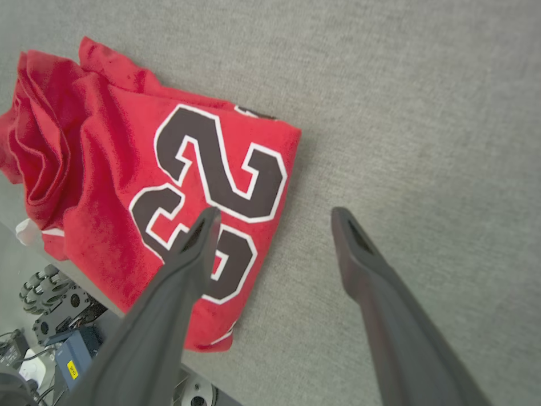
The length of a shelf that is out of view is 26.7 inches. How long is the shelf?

The shelf is 26.7 inches long.

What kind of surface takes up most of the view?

A plain grey, fabric-like surface

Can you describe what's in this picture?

A red piece of clothing with large dark, white-edged markings lies crumpled on a grey surface, with two dark gripper fingers in front and some equipment in the lower left corner.

whether the small blue yellow-labelled box near (x=78, y=353) is farther from the viewer than point (x=366, y=385)

Yes.

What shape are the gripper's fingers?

Long and tapered

